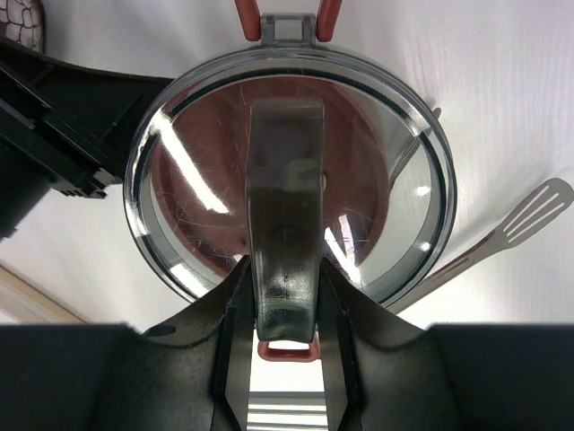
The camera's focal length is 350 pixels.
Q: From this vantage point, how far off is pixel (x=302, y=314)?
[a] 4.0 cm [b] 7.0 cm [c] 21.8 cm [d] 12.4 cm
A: [d]
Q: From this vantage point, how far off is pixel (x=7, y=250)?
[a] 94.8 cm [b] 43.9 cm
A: [b]
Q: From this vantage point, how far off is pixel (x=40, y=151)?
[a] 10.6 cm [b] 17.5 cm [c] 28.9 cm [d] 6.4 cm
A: [b]
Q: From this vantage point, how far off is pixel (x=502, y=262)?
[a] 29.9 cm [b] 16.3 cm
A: [a]
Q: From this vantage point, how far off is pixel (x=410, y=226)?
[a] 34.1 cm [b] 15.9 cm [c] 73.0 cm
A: [b]
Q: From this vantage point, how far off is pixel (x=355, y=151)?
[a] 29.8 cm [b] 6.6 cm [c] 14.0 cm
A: [c]
